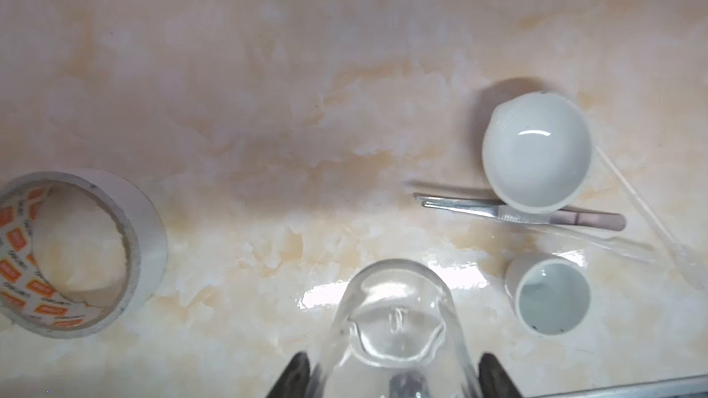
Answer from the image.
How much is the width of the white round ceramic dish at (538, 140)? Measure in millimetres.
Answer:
approximately 65mm
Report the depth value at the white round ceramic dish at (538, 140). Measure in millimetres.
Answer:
approximately 200mm
